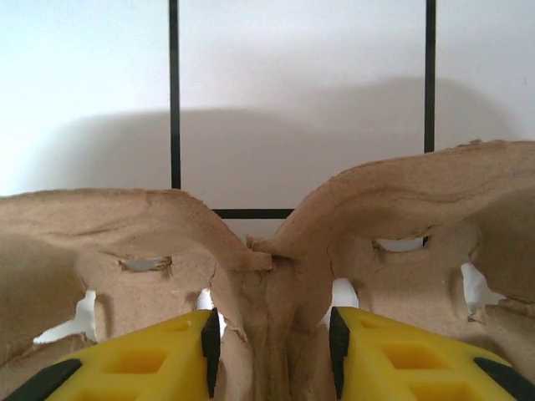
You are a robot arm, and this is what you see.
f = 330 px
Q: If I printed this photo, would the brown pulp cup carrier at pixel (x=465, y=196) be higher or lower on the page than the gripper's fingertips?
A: In the photo, the brown pulp cup carrier at pixel (x=465, y=196) appears higher than the gripper's fingertips.
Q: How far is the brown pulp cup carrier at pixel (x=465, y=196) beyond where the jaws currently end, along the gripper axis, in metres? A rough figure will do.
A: 0.01 metres or so.
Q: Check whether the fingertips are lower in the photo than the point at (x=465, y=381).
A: No.
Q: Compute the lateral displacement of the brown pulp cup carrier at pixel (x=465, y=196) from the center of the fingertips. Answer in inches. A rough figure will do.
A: Estimate: 2 inches right.
